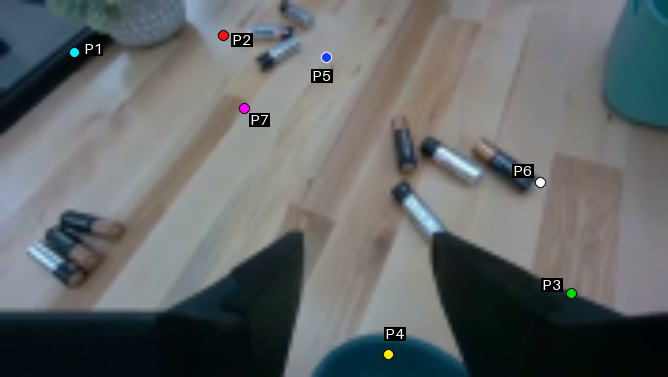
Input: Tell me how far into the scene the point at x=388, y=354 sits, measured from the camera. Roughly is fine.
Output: Maybe 14 centimeters.
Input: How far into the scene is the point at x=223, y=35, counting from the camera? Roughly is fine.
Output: About 39 centimeters from the camera.
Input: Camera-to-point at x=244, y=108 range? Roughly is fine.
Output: The camera is 32 centimeters from the point at x=244, y=108.
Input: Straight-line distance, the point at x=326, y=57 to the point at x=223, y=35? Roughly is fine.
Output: Just about 14 centimeters.
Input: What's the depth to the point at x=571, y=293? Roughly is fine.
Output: Looks like 7 centimeters.
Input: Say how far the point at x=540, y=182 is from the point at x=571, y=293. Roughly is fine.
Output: Just about 22 centimeters.
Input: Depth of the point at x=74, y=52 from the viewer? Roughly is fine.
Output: Somewhere near 38 centimeters.
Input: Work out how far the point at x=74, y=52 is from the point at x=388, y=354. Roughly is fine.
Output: ~46 centimeters
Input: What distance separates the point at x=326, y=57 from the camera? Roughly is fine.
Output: Depth: 35 centimeters.
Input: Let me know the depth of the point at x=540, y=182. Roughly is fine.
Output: The depth is 25 centimeters.
